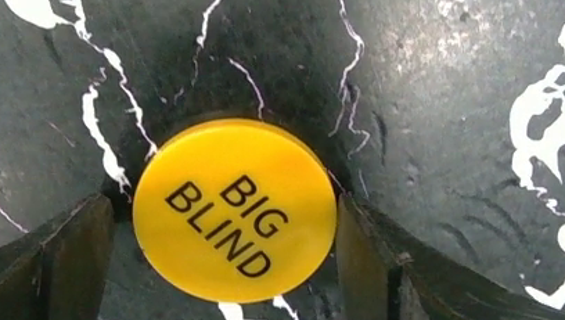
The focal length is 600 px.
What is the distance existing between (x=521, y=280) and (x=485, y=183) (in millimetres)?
33

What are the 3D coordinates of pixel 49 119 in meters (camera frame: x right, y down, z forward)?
(-0.056, -0.010, 0.140)

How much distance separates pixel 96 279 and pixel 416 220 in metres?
0.08

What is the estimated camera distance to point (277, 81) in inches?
5.46

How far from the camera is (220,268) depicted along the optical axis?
147 mm

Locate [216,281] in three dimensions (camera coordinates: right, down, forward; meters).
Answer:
(-0.016, 0.030, 0.148)

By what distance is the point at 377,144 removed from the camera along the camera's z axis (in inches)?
5.76

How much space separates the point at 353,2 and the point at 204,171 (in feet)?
0.17

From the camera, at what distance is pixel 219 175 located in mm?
137

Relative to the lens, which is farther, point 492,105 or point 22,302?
point 492,105

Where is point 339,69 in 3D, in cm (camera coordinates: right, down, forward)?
(1.3, -2.1, 13.8)

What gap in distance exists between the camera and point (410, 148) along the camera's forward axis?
0.483 ft

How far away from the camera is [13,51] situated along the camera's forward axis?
0.435ft

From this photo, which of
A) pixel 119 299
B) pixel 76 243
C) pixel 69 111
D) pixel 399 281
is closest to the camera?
pixel 399 281

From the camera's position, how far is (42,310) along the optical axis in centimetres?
10.0

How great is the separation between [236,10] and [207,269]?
2.45 inches

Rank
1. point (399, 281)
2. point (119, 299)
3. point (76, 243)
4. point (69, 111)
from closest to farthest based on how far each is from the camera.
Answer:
1. point (399, 281)
2. point (76, 243)
3. point (69, 111)
4. point (119, 299)

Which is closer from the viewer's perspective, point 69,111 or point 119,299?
point 69,111

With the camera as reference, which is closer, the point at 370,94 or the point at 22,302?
the point at 22,302

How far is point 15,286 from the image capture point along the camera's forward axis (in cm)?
8.9

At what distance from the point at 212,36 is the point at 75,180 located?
1.98 inches

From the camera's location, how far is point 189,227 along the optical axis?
14.2 centimetres

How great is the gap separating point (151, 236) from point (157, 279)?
0.02 meters
